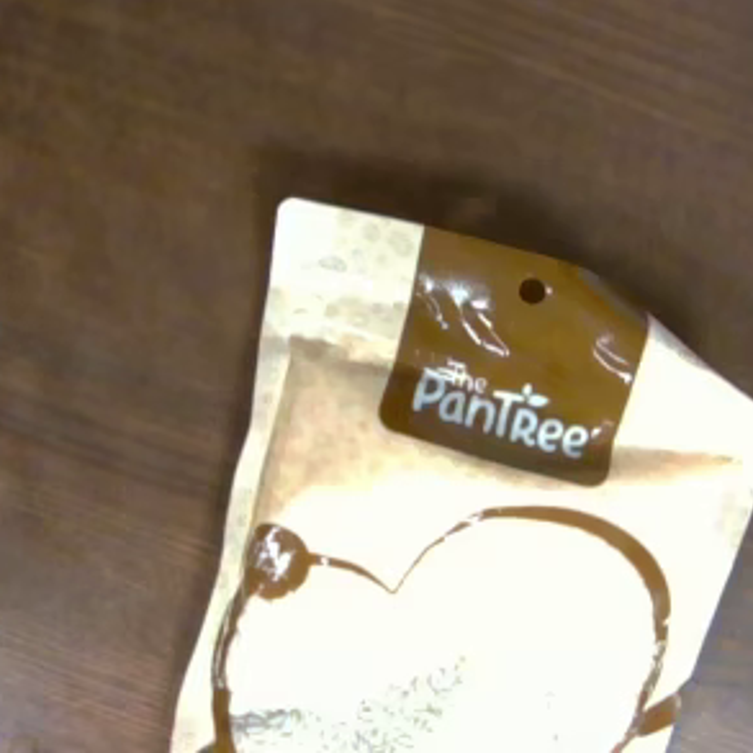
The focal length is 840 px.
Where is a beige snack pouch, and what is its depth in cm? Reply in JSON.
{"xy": [502, 471], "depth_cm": 24.7}
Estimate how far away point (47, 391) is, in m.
0.275
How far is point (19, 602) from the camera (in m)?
0.273
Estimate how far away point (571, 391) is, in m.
0.245
